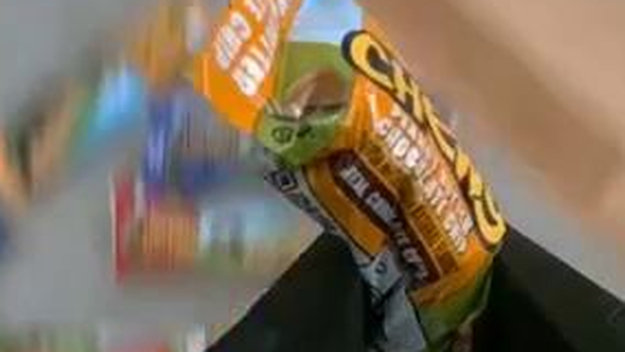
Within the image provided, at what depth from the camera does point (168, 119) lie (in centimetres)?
34.7

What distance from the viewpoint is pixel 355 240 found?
8.7 cm

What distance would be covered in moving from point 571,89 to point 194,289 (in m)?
0.187

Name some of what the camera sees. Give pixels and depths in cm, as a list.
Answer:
- held bar (368, 166): 8.4 cm

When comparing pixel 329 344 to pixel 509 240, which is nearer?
pixel 329 344

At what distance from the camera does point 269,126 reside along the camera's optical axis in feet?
0.281

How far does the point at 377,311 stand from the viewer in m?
0.090

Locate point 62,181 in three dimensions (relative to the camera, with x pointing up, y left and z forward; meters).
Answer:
(-0.002, 0.123, 0.359)

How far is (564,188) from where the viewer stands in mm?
290

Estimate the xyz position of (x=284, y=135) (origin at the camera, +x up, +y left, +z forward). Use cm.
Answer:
(0.5, 0.3, 8.5)

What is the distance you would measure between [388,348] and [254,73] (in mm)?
38

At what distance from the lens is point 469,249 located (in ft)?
0.290

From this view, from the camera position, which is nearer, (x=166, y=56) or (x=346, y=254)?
(x=346, y=254)

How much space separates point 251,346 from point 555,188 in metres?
0.247

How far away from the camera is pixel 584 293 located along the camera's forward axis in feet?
0.255

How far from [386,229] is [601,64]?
0.798ft

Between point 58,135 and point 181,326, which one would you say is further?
point 58,135

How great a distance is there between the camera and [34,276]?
0.354m
